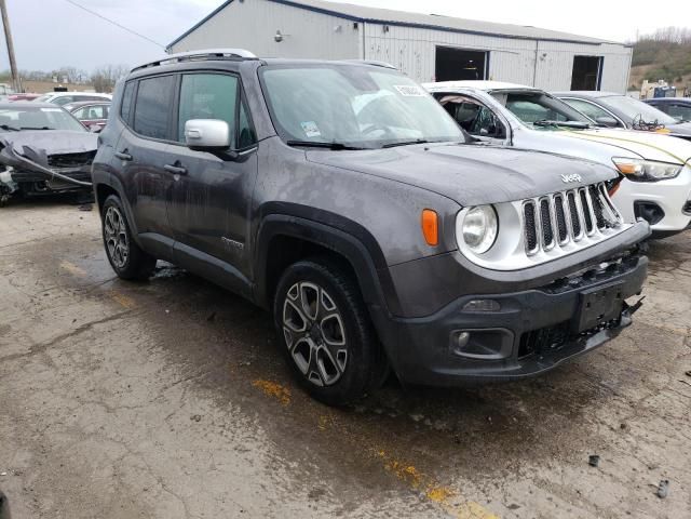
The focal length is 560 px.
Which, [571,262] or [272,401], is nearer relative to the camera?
[571,262]

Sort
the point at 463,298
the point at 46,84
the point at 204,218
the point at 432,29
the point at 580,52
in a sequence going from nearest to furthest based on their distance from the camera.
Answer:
the point at 463,298
the point at 204,218
the point at 432,29
the point at 580,52
the point at 46,84

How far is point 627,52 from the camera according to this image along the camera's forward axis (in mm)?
26547

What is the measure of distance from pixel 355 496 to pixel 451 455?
55cm

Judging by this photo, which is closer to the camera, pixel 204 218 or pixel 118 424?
pixel 118 424

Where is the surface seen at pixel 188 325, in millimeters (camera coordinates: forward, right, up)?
(4352, -1223, -517)

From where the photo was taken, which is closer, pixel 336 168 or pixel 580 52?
pixel 336 168

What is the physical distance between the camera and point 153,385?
346 centimetres

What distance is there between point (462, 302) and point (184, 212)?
231 cm

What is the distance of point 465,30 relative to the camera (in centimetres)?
1973

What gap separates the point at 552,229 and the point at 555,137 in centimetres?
362

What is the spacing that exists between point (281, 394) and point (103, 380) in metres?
1.18

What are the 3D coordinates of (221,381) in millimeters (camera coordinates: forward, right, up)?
(3494, -773, -760)

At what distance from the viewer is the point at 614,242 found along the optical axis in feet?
9.71

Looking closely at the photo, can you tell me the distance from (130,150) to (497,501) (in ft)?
12.5

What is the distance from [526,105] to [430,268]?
211 inches

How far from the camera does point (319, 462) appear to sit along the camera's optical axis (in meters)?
2.70

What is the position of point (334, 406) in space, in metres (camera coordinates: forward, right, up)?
(3.08, -0.06, -0.81)

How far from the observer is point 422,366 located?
2543mm

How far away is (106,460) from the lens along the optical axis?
275 centimetres

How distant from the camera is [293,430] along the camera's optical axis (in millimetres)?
2949

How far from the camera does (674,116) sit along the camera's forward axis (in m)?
11.4

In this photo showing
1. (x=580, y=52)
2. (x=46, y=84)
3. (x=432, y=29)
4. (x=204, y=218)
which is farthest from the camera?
(x=46, y=84)
